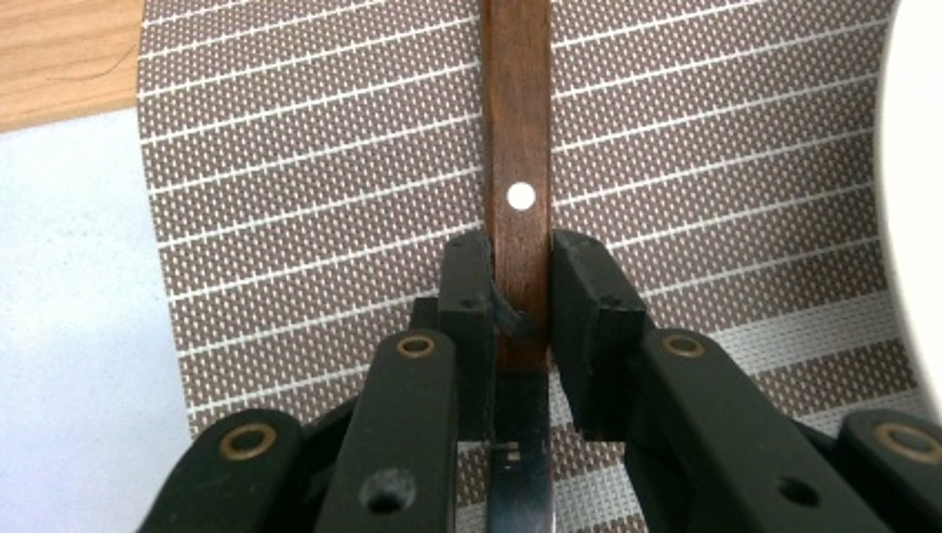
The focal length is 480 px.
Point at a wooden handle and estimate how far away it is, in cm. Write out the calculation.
Pixel: (520, 167)
Edge pixels: (487, 185), (547, 185)
Apparent span = 547 - 487 = 60 px
Actual span ≈ 1.2 cm
Distance = focal length * actual span / apparent span = 480 * 1.2 / 60 = 9.6 cm
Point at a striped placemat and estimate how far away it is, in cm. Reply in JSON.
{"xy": [309, 105], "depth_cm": 11.8}
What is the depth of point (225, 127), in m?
0.117
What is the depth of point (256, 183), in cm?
11.6
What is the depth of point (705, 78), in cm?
11.9
